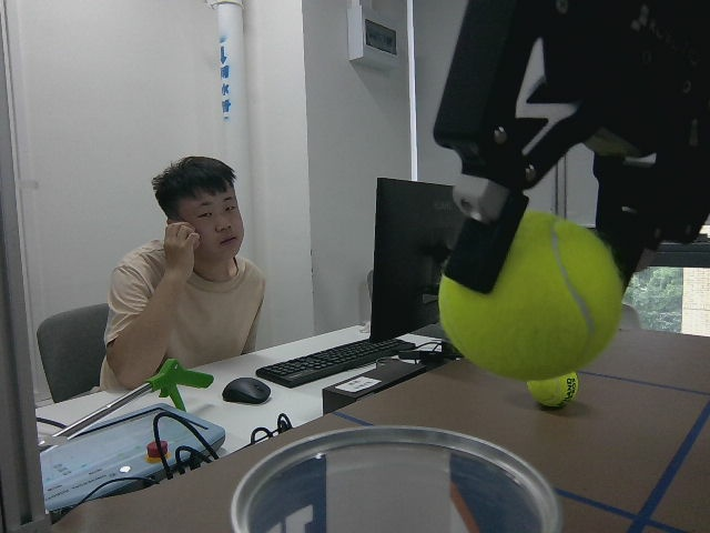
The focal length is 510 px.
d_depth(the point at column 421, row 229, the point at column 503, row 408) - 1.1 ft
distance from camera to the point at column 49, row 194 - 7.1 ft
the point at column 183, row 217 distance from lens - 4.1 ft
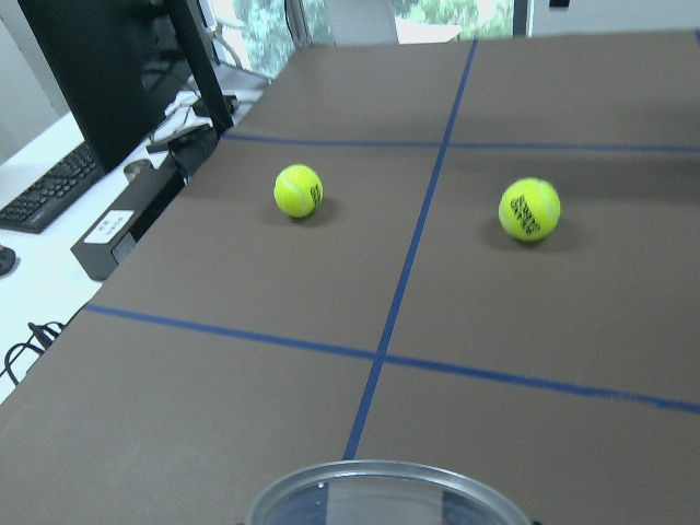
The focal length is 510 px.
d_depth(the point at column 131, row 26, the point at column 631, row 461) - 1.5 ft
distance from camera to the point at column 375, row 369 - 1.7 ft
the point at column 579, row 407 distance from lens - 1.5 ft
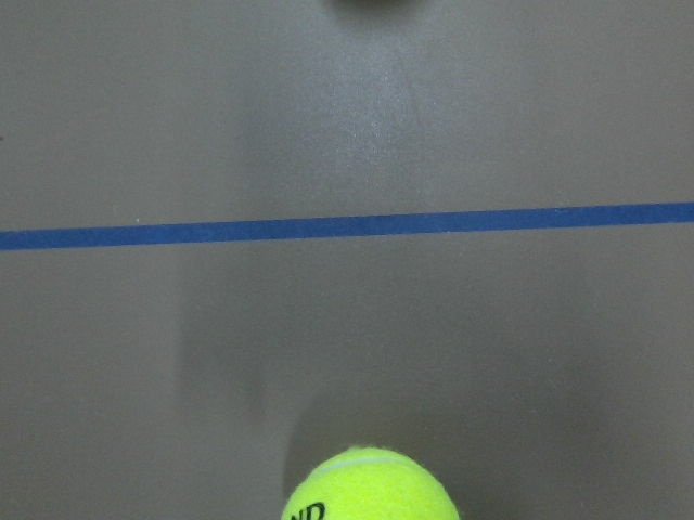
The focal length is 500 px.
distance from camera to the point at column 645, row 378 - 0.8 ft
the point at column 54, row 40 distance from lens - 0.9 ft
